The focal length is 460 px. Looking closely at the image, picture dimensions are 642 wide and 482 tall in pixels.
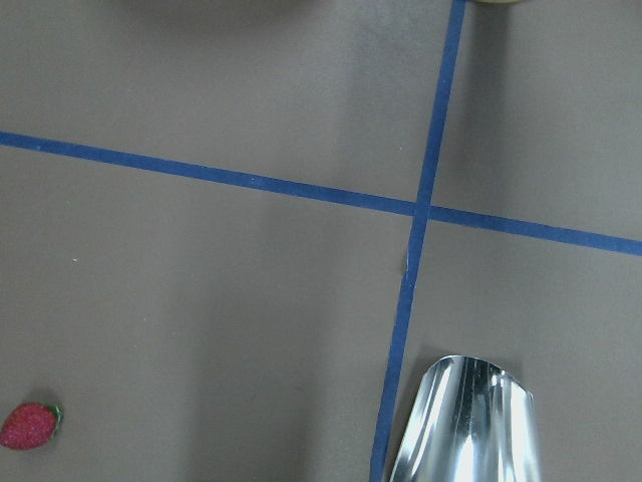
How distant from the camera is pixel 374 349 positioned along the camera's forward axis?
1.080 ft

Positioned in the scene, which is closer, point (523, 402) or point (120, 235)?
point (523, 402)

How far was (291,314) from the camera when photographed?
0.334 metres

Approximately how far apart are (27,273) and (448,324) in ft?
1.022

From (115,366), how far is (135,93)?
20.2cm

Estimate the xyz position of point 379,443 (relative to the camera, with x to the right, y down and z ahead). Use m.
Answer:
(0.041, 0.143, 0.325)

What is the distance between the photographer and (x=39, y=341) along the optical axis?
1.116ft

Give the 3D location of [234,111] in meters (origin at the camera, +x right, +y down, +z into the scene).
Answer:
(-0.065, -0.095, 0.344)

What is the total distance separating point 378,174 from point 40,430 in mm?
296

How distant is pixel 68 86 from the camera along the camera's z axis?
0.351 m

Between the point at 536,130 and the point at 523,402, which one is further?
the point at 536,130

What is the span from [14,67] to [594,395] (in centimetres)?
49.0

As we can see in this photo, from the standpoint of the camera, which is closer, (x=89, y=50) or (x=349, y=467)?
(x=349, y=467)

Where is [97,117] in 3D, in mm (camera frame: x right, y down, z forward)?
(-168, -91, 348)

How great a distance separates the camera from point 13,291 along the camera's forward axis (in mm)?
343

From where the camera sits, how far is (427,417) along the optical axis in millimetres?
315

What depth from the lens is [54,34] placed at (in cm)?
35.4

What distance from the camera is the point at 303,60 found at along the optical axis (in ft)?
1.128

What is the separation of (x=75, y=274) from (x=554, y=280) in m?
0.346

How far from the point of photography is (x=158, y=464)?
13.05 inches

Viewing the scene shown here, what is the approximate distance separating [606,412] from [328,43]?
32.8cm
